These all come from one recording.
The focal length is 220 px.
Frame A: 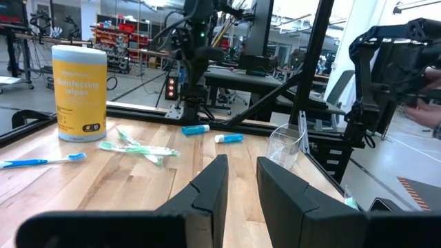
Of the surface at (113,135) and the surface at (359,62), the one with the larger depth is the surface at (359,62).
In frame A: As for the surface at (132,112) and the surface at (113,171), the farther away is the surface at (132,112).
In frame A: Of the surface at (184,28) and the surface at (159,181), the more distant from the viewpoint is the surface at (184,28).
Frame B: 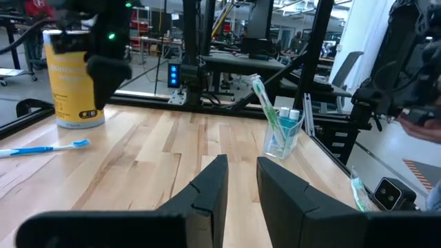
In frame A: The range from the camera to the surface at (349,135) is 80.6 centimeters.
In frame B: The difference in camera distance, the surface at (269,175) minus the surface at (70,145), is -30.9 centimeters.
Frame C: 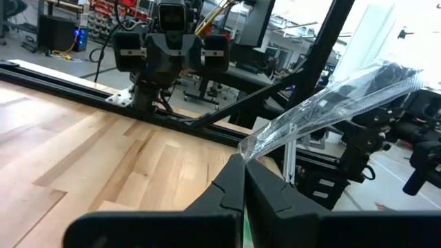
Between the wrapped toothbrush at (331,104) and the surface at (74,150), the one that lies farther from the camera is the surface at (74,150).
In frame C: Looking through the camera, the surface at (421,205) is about 286.2 centimeters away.
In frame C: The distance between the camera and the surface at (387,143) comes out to 59.0 centimeters.
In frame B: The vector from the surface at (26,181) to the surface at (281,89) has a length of 77.6 centimeters.
